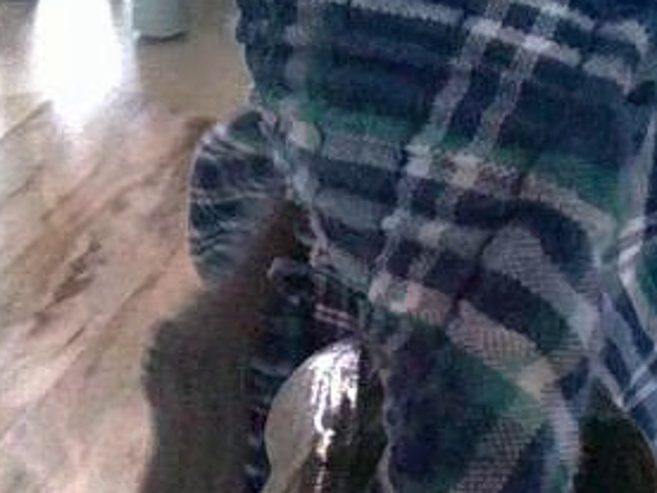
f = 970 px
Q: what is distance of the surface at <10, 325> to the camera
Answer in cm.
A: Its depth is about 106.2 cm.
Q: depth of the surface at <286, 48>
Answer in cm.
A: 7.2 cm from the camera.
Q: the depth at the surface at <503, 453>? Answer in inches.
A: 2.3 in or so.
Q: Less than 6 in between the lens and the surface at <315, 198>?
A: yes
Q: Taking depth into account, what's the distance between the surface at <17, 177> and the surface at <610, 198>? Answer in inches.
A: That's roughly 49.1 in.
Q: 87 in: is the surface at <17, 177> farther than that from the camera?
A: no
